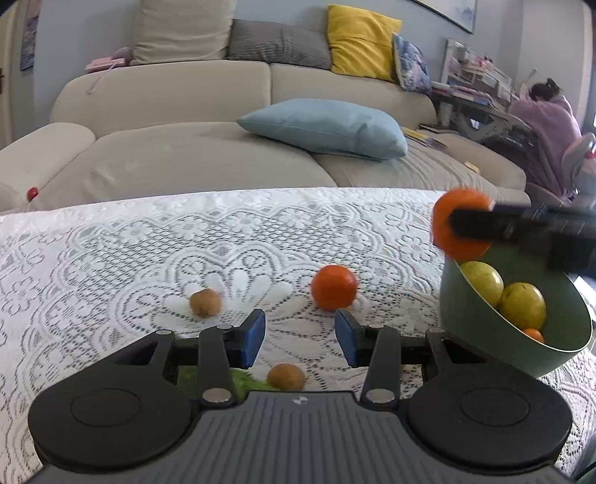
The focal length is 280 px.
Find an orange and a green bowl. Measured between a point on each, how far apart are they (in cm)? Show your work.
Orange: pixel (334, 286), depth ≈ 24.2 cm
Green bowl: pixel (466, 315), depth ≈ 19.1 cm
Gap across the image ≈ 10.6 cm
Depth gap = 24.2 - 19.1 = 5.1 cm
Straight-line distance = √(gap across the image² + depth gap²) = √(10.6² + 5.1²) = 11.8 cm
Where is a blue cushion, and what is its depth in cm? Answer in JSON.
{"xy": [313, 125], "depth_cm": 65.8}
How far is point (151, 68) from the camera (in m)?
0.834
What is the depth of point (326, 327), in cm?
24.3
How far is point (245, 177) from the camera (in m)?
0.520
